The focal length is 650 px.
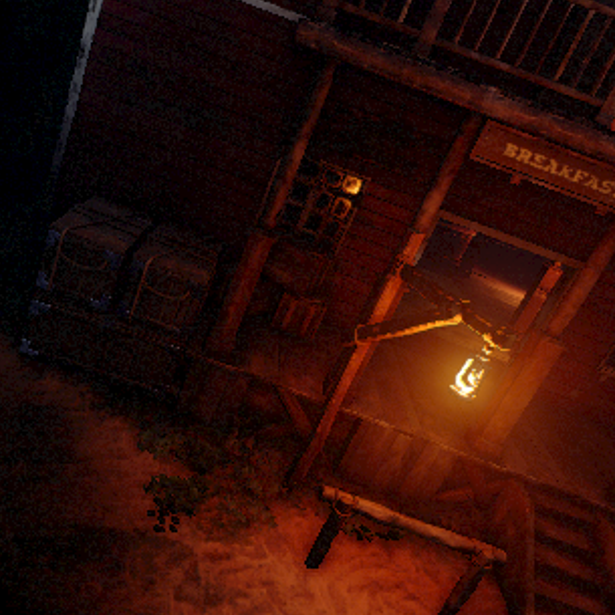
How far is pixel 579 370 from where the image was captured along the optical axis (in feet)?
37.3

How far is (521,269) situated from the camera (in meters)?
21.9

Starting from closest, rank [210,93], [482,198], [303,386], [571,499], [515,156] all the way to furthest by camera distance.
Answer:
[515,156]
[303,386]
[571,499]
[210,93]
[482,198]

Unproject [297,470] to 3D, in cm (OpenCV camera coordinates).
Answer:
(-16, 195, 763)

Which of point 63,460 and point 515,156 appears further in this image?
point 515,156

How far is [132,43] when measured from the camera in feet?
30.7

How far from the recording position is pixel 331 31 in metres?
6.43

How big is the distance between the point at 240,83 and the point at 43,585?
24.2 ft

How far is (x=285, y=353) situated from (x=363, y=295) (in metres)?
2.35

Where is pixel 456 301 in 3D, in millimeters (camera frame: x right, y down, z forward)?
(1294, -33, 6191)

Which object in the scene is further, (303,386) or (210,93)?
(210,93)

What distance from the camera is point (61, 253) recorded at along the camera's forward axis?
25.1 feet

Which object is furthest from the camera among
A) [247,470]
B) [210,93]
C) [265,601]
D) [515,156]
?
[210,93]

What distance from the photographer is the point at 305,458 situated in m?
7.59

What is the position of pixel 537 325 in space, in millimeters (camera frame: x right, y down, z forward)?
(3544, 335, 11083)

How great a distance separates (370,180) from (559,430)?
4784 mm

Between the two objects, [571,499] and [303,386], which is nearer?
[303,386]

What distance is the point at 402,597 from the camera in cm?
691

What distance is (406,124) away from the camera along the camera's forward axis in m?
9.94

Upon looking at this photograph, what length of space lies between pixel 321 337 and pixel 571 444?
3954 mm

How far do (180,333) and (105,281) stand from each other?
116 centimetres

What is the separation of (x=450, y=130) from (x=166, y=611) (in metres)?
7.68

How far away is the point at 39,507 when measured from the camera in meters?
5.76
